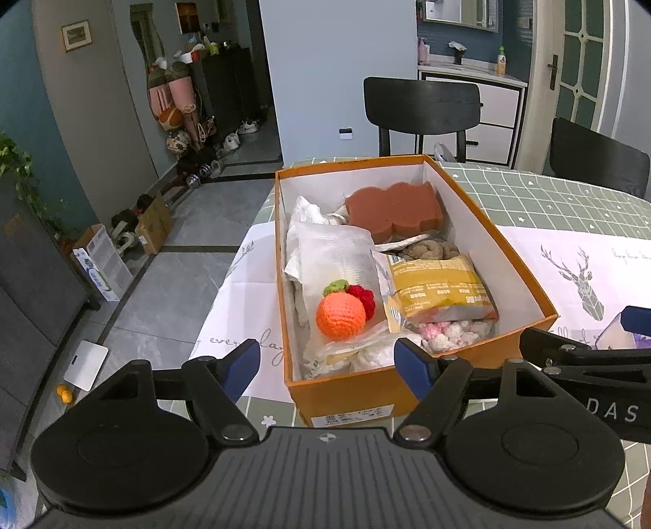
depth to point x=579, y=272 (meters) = 0.363
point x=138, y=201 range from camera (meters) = 1.878
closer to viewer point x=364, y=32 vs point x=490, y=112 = point x=364, y=32
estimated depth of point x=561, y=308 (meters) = 0.323
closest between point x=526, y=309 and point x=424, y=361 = point x=424, y=361
